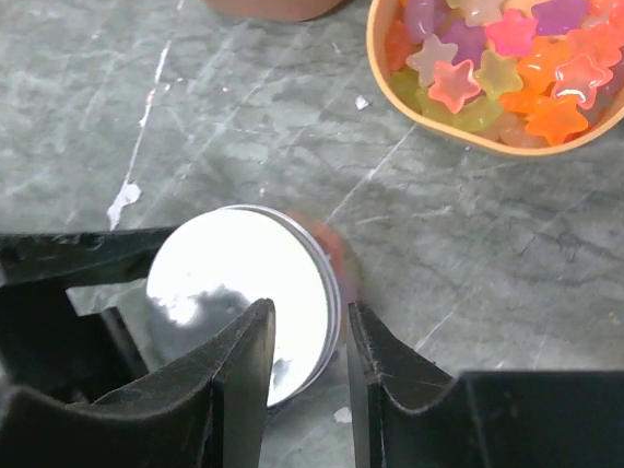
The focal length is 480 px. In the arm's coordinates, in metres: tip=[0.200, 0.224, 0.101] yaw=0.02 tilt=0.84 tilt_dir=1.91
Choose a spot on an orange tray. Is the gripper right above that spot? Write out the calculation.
Orange tray: pixel (376, 14)
Going straight down, the gripper lands at: (381, 272)
Gap right in the picture ≈ 0.008 m
Gap up in the picture ≈ 0.107 m
Picture right, in the arm's axes = (cos(yaw), sin(yaw)) = (cos(0.02), sin(0.02)) = (1.000, 0.020)
Picture up, in the arm's axes = (-sin(yaw), cos(yaw)) = (-0.020, 1.000)
Move = gap right × picture right + gap up × picture up = 0.008 × (1.000, 0.020) + 0.107 × (-0.020, 1.000) = (0.006, 0.107) m
New position = tip + move = (0.200, 0.224) + (0.006, 0.107) = (0.206, 0.331) m
Length of the move = √(0.006² + 0.107²) = 0.107 m
Lined up (within 0.02 m)? 0.107 ≥ 0.02, so no
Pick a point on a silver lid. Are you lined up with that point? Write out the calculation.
Silver lid: pixel (232, 260)
Going straight down, the gripper lands at: (381, 272)
Gap right in the picture ≈ -0.044 m
Gap up in the picture ≈ 0.012 m
Picture right, in the arm's axes = (cos(yaw), sin(yaw)) = (cos(0.02), sin(0.02)) = (1.000, 0.020)
Picture up, in the arm's axes = (-sin(yaw), cos(yaw)) = (-0.020, 1.000)
Move = gap right × picture right + gap up × picture up = -0.044 × (1.000, 0.020) + 0.012 × (-0.020, 1.000) = (-0.044, 0.011) m
New position = tip + move = (0.200, 0.224) + (-0.044, 0.011) = (0.156, 0.235) m
Length of the move = √((-0.044)² + 0.011²) = 0.045 m
Lined up (within 0.02 m)? 0.045 ≥ 0.02, so no
